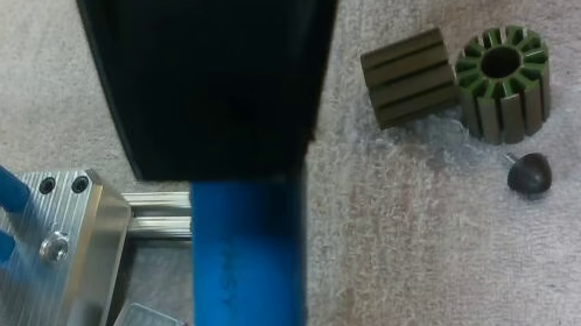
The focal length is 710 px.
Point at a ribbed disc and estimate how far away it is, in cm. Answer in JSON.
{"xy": [502, 64], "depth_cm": 33.0}
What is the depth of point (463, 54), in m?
0.339
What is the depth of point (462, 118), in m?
0.355
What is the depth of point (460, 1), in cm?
39.1
